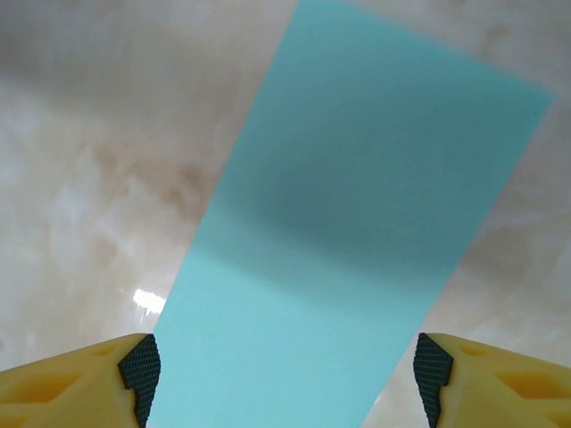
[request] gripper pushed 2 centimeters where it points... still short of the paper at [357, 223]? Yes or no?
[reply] Yes
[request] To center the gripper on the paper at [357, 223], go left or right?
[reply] right
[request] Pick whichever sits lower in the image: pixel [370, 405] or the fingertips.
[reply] Pixel [370, 405]
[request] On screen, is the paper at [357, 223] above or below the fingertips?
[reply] Above
